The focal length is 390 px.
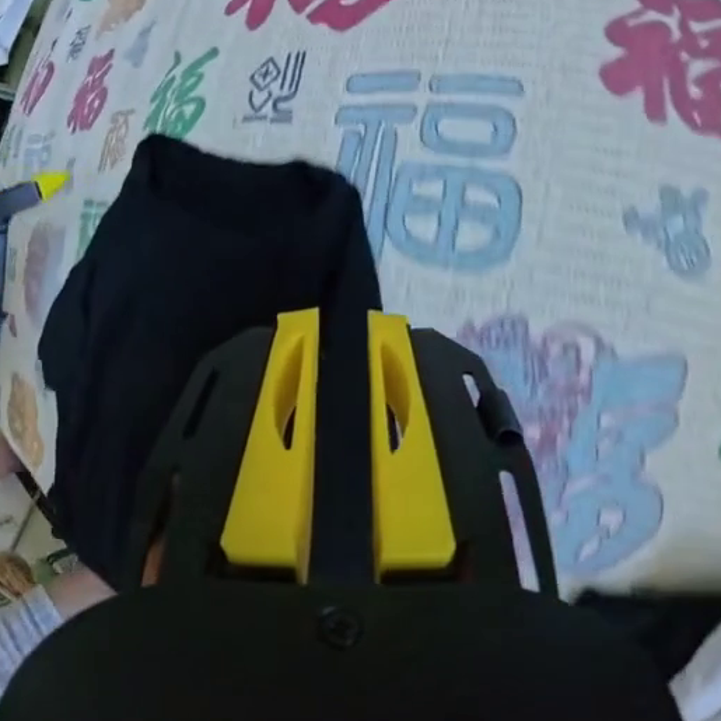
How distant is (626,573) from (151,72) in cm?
67.3

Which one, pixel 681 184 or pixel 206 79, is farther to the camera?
pixel 206 79

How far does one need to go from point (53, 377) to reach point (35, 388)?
7.92 inches

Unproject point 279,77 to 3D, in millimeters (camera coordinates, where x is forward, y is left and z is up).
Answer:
(277, 68, 240)

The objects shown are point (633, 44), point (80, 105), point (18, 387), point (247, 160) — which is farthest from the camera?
point (18, 387)

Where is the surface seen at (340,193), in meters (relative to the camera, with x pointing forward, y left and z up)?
(0.264, 0.014, 0.119)

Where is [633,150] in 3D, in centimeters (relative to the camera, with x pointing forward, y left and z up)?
(19.0, -17.4, 12.7)

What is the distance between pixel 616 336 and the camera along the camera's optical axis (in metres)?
0.212

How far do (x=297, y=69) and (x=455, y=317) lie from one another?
0.243 m

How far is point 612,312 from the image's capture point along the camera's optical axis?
211 millimetres

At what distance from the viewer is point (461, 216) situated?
0.239 metres

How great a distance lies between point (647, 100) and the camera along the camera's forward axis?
7.05 inches

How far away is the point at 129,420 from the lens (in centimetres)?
38.6

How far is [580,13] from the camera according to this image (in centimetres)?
18.2

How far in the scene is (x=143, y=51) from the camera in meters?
0.354

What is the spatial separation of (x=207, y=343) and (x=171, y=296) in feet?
0.211

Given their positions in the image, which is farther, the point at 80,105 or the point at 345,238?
the point at 80,105

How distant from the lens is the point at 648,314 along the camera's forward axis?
0.666ft

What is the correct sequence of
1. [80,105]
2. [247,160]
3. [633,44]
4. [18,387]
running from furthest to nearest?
[18,387], [80,105], [247,160], [633,44]

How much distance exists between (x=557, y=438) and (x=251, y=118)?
0.346m

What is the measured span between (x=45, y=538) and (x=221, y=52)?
91.21 inches

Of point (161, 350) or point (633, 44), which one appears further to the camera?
point (161, 350)

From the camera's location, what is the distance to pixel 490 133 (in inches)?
8.79
